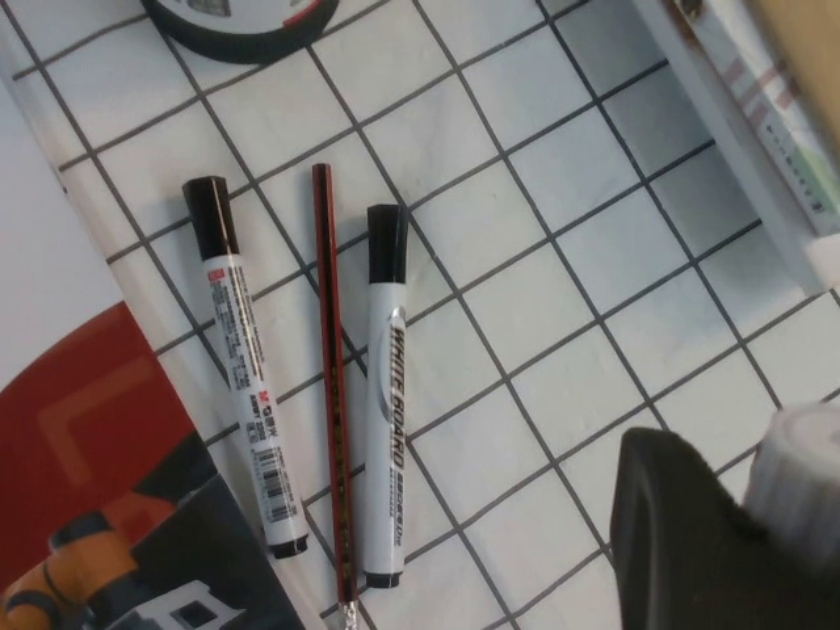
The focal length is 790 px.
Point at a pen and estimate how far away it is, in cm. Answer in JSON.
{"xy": [284, 524], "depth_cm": 28.9}
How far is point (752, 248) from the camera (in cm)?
33.2
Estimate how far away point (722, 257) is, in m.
0.33
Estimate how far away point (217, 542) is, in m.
0.29
